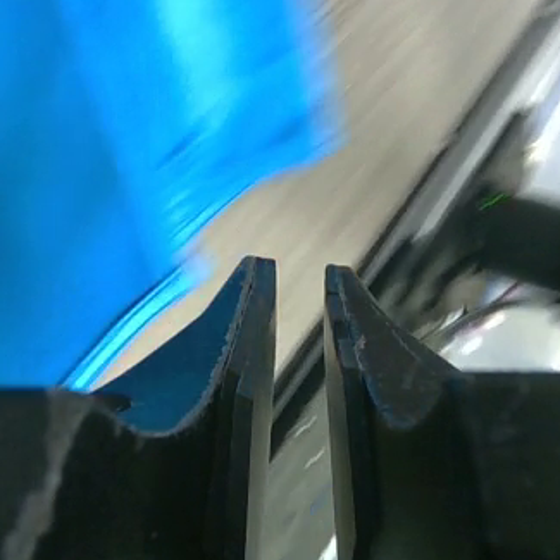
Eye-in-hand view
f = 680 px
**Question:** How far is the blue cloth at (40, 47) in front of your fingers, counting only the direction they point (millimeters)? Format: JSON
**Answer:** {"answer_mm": 50}

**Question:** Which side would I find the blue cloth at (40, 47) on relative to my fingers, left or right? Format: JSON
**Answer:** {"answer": "left"}

